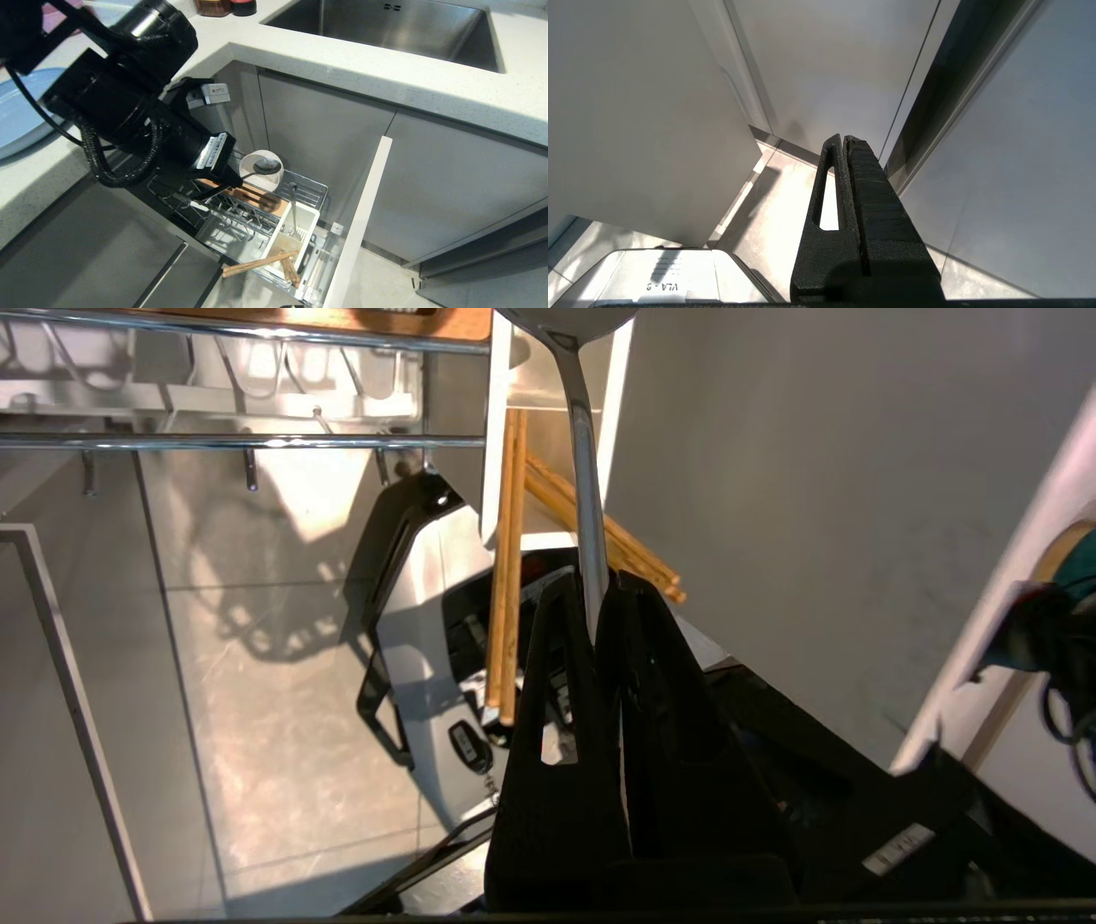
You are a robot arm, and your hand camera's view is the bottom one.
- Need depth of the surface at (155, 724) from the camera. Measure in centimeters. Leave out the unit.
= 63.0
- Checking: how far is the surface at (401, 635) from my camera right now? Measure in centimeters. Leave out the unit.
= 71.5
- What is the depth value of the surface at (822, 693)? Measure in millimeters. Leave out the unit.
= 265
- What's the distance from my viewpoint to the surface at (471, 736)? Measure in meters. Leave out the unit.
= 0.572
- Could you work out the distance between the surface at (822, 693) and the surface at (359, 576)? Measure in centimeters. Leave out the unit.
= 79.3
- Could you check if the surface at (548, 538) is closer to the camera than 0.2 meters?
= no
